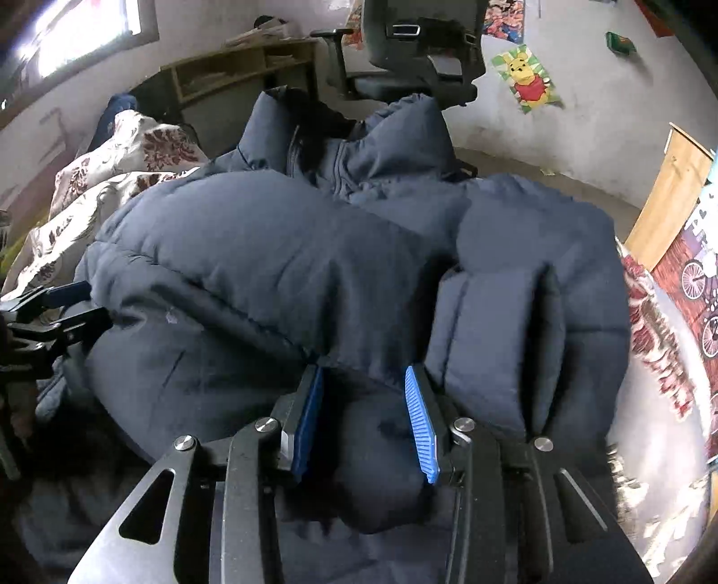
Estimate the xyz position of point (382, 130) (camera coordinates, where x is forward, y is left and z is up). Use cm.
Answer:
(23.7, -2.1, 17.3)

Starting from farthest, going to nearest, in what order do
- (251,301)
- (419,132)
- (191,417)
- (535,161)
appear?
(535,161) > (419,132) > (251,301) > (191,417)

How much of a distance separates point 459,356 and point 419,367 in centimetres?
1.8

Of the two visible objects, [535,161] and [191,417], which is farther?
[535,161]

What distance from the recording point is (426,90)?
62.5cm

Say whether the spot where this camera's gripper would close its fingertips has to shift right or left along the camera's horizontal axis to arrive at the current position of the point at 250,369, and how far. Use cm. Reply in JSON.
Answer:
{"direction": "left", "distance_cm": 4.6}

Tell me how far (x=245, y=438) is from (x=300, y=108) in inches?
12.43

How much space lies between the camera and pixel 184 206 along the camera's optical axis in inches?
5.00

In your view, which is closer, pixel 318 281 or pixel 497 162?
pixel 318 281

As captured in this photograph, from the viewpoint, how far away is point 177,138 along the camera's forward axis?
0.472 m

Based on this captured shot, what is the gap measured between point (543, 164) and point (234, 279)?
1919mm

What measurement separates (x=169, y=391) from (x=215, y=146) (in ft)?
4.899

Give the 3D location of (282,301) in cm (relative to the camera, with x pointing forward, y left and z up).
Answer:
(11.1, 3.3, 0.0)

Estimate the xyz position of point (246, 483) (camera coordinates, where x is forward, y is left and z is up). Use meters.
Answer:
(0.050, 0.026, -0.042)

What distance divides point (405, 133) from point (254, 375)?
241 mm

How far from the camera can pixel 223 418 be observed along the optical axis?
0.087 metres

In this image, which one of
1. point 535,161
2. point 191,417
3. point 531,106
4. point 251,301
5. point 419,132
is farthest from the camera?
point 535,161

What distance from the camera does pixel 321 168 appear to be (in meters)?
0.260

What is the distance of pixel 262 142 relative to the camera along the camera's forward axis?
249mm

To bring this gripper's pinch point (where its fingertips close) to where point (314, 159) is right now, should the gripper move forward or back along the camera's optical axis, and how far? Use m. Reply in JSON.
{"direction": "forward", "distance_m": 0.130}

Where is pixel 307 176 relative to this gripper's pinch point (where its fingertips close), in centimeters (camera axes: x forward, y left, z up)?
(12.3, 5.5, 16.3)

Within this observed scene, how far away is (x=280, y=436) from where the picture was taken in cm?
7.1

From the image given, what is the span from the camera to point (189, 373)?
0.296 feet

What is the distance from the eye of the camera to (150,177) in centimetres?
40.2

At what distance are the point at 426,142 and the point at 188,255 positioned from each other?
0.737 ft

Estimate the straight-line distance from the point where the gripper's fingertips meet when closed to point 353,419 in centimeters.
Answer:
3.1

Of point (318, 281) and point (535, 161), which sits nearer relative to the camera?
point (318, 281)
